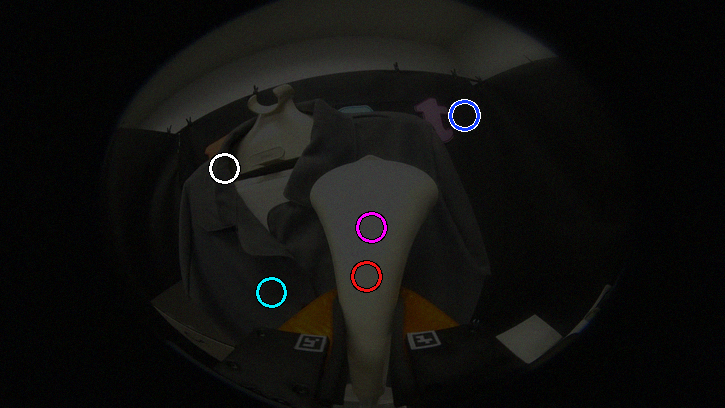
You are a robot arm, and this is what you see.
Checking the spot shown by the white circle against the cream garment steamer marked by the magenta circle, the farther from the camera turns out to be the spot shown by the white circle.
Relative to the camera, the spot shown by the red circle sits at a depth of 9 cm.
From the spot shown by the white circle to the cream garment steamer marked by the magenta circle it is 20 cm.
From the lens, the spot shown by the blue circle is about 78 cm away.
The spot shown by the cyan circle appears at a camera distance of 17 cm.
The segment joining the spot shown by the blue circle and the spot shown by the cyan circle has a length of 113 cm.
